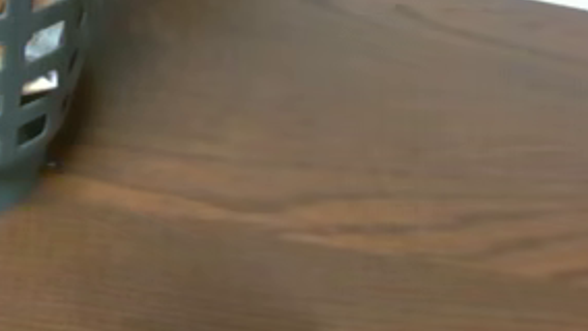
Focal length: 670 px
Q1. 30 cm: is point (x=346, y=19) farther than that from the camera?
A1. yes

Q2. I'd like to know which is nearer the camera: point (x=135, y=251) or point (x=114, y=114).
A2. point (x=135, y=251)

Q3. I need to know which is nearer the camera, point (x=301, y=63) or point (x=54, y=92).
A3. point (x=54, y=92)

